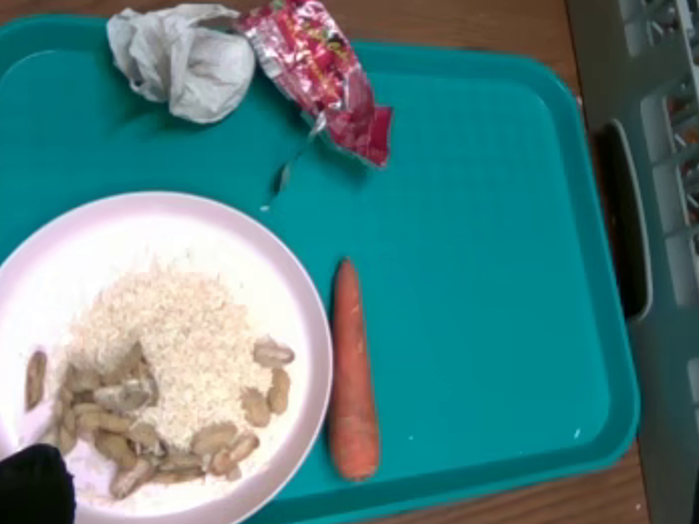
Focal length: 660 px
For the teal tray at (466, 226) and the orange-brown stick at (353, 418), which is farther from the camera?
the teal tray

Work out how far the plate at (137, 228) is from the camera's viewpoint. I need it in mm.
366 mm

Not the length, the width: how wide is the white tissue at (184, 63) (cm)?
7.7 cm

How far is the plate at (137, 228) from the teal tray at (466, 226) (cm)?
21.7 cm

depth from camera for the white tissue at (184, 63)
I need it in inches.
14.1 in

